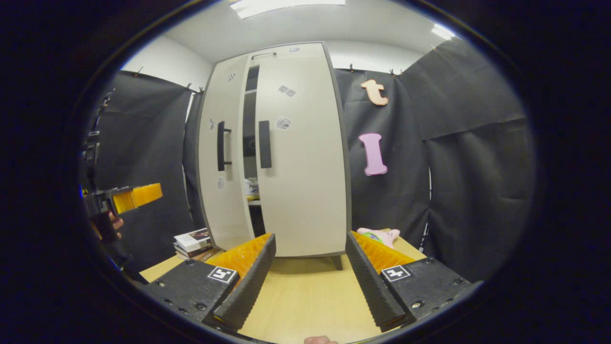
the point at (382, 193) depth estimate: 38.1 inches
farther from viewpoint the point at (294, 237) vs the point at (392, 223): the point at (392, 223)
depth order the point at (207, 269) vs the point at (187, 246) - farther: the point at (187, 246)
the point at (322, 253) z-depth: 16.9 inches
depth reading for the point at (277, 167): 16.3 inches
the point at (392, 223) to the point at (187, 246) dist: 50.3 inches
